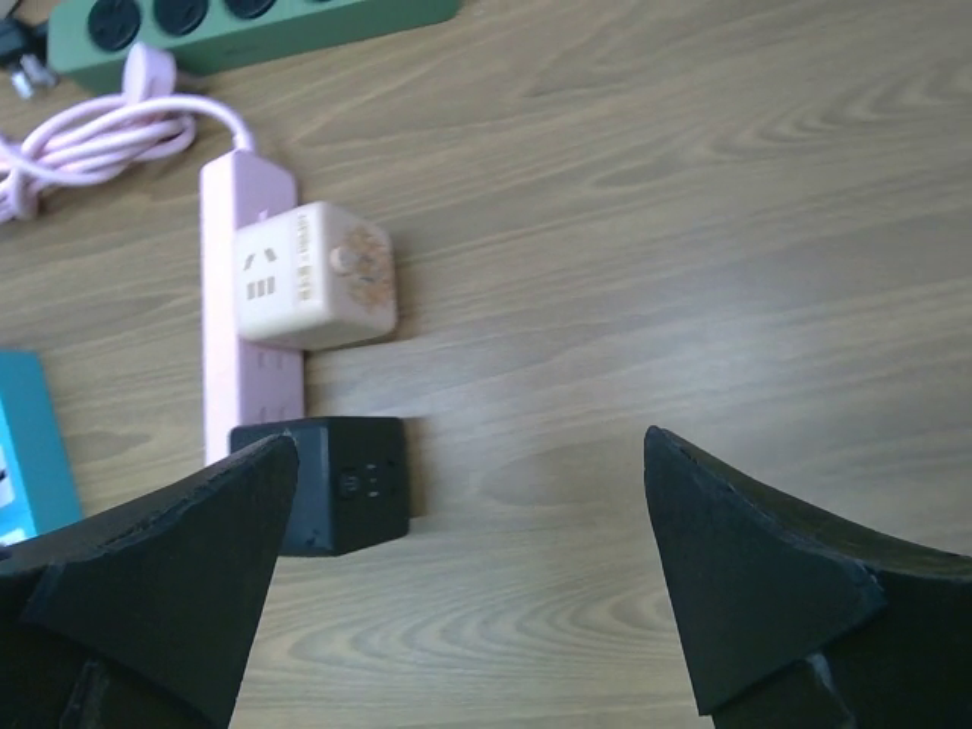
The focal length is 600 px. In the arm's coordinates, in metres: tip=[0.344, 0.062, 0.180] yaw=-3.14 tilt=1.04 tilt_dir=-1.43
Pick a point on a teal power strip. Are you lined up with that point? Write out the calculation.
Teal power strip: at (93, 34)
Going straight down, the gripper lands at: (550, 452)
Gap right in the image ≈ -0.254 m
Gap up in the image ≈ 0.242 m
Image right, in the arm's axes = (cos(yaw), sin(yaw)) = (cos(-3.14), sin(-3.14)) = (-1.000, -0.002)
Image up, in the arm's axes = (-sin(yaw), cos(yaw)) = (0.002, -1.000)
Move = gap right · image right + gap up · image up = -0.254 · (-1.000, -0.002) + 0.242 · (0.002, -1.000) = (0.254, -0.241) m
New position = tip + move = (0.344, 0.062) + (0.254, -0.241) = (0.598, -0.179) m
Distance to move = √(0.254² + (-0.241)²) = 0.350 m
Lined up (within 0.02 m)? 0.350 ≥ 0.02, so no
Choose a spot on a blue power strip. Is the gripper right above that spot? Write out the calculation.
Blue power strip: at (38, 500)
Going straight down, the gripper lands at: (550, 452)
Gap right in the image ≈ -0.282 m
Gap up in the image ≈ -0.025 m
Image right, in the arm's axes = (cos(yaw), sin(yaw)) = (cos(-3.14), sin(-3.14)) = (-1.000, -0.002)
Image up, in the arm's axes = (-sin(yaw), cos(yaw)) = (0.002, -1.000)
Move = gap right · image right + gap up · image up = -0.282 · (-1.000, -0.002) + (-0.025) · (0.002, -1.000) = (0.282, 0.026) m
New position = tip + move = (0.344, 0.062) + (0.282, 0.026) = (0.626, 0.088) m
Distance to move = √(0.282² + 0.026²) = 0.283 m
Lined up (within 0.02 m)? 0.283 ≥ 0.02, so no
